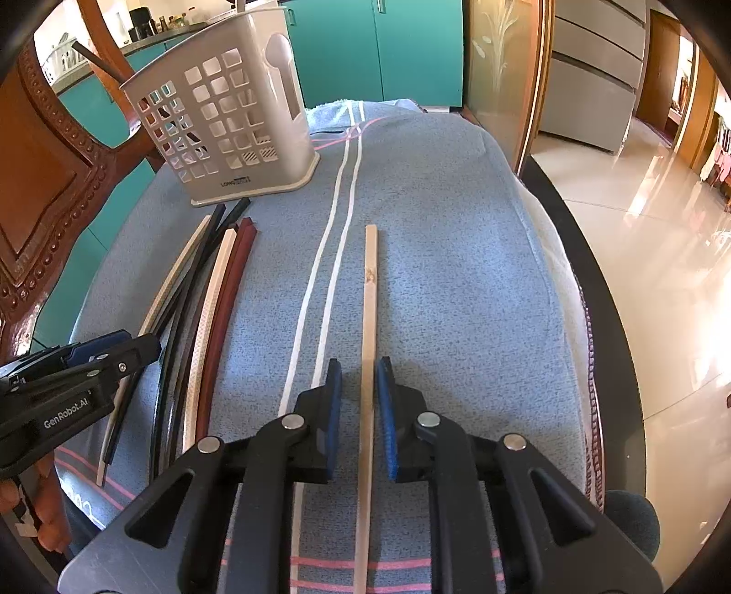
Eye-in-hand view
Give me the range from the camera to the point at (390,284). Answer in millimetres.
Roughly 154 millimetres from the viewpoint.

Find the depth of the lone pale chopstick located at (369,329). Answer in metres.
The camera is 0.14 metres from the lone pale chopstick located at (369,329).

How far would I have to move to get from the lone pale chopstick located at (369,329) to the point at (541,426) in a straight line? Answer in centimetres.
Approximately 10 centimetres.

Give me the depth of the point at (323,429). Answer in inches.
3 inches from the camera.

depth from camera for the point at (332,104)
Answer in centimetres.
I'd say 27 centimetres.

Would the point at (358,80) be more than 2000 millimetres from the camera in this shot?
no

